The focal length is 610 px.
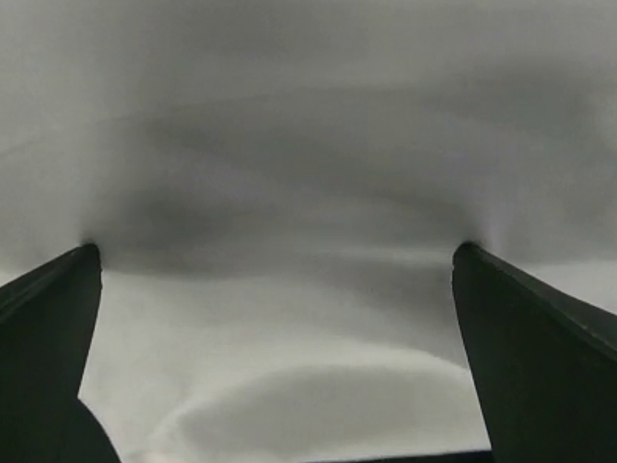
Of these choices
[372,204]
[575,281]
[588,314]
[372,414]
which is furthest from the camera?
[372,414]

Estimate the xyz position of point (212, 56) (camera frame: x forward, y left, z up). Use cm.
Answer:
(11.3, 1.8, 3.3)

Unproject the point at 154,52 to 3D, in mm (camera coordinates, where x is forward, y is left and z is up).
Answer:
(112, 29, 34)

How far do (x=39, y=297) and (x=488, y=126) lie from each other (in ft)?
0.305

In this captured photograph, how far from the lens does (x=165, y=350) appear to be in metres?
0.189

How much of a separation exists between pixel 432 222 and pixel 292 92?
4.9 centimetres

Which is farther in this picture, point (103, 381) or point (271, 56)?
point (103, 381)

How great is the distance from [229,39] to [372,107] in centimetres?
3.1

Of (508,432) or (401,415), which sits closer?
(508,432)

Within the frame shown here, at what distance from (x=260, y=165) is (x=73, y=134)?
0.132 ft

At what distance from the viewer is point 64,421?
0.122m

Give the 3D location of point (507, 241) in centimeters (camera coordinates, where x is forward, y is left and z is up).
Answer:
(15.1, -4.8, -0.2)

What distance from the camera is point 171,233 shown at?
150mm

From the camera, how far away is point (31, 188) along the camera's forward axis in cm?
13.8

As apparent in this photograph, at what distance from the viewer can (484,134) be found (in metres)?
0.126

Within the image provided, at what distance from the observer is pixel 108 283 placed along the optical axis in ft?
0.542

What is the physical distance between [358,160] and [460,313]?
0.148ft

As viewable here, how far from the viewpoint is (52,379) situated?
117mm

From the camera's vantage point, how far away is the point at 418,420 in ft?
0.683

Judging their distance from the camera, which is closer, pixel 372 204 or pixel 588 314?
pixel 588 314

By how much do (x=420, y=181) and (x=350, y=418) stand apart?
10.3cm

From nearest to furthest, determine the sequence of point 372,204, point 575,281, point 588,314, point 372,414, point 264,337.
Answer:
1. point 588,314
2. point 372,204
3. point 575,281
4. point 264,337
5. point 372,414

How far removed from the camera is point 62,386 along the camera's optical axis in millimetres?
123
